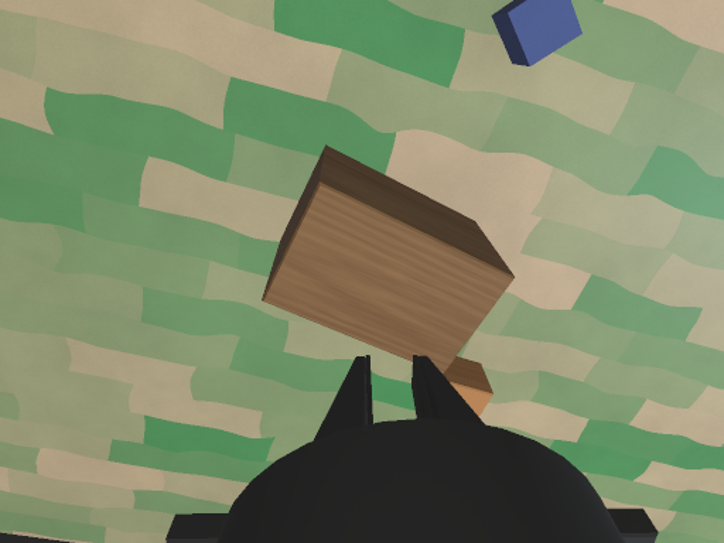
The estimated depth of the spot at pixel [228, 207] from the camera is 0.220 meters.
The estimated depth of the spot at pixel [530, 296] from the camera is 0.249 meters.
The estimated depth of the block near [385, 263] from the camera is 0.168 meters.
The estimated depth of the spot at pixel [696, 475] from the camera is 0.321 meters.
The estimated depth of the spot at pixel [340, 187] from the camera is 0.161 meters.
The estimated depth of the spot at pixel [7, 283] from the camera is 0.235 meters.
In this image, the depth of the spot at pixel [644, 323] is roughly 0.260 meters.
